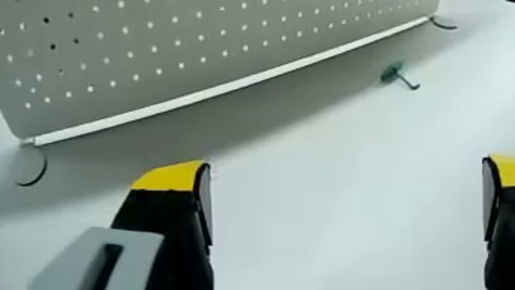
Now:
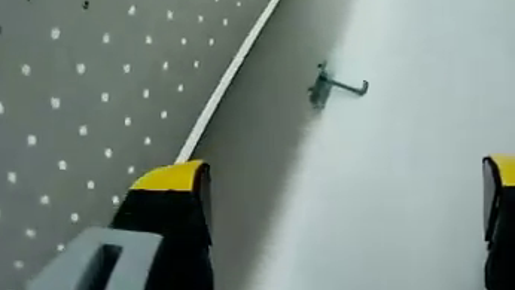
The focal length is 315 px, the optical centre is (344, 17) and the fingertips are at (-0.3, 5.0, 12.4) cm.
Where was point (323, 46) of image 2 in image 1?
[407, 61]
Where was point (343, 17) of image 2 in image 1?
[427, 56]
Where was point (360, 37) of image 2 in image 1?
[434, 68]
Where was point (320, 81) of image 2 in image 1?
[392, 72]
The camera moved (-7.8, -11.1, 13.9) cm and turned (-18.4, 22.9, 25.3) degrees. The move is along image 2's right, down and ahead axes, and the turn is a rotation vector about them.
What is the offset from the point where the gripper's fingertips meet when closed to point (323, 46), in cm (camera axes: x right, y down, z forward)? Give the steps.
In image 1: (407, 61)
Lens distortion: small
Without the rotation = (407, 61) rotated by (18.4, -22.9, -25.3) degrees = (273, -43)
Disparity in y = -43 - 46 = -89 px
Pixels from centre = -43 - 17 = -60 px
Depth = (focal length × move down - pixels from centre × move ahead) / disparity = (315 × (-11.1) - (-60) × 13.9) / (-89) = (-3496.5 - (-834)) / (-89) = -2662.5 / (-89) = 29.9 cm
Right of the camera = (x - centre x) × depth / focal length = (323 - 344) × 29.9 / 315 = -2.0 cm
Down from the camera = (y - centre y) × depth / focal length = (46 - 17) × 29.9 / 315 = 2.8 cm
From the fingertips = (right, down, depth) - fingertips = (-2.0, 2.8, 29.9) - (-0.3, 5.0, 12.4) = (-1.7, -2.2, 17.5) cm
Between the fingers? no
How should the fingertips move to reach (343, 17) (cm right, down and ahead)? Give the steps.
In image 1: (427, 56)
Lens distortion: small
Without the rotation = (427, 56) rotated by (18.4, -22.9, -25.3) degrees = (288, -55)
Disparity in y = -55 - 17 = -72 px
Pixels from centre = -55 - 17 = -72 px
Depth = (focal length × move down - pixels from centre × move ahead) / disparity = (315 × (-11.1) - (-72) × 13.9) / (-72) = (-3496.5 - (-1000.8)) / (-72) = -2495.7 / (-72) = 34.7 cm
Right of the camera = (x - centre x) × depth / focal length = (343 - 344) × 34.7 / 315 = -0.1 cm
Down from the camera = (y - centre y) × depth / focal length = (17 - 17) × 34.7 / 315 = 0.0 cm
From the fingertips = (right, down, depth) - fingertips = (-0.1, 0.0, 34.7) - (-0.3, 5.0, 12.4) = (0.2, -5.0, 22.3) cm
Between the fingers? no
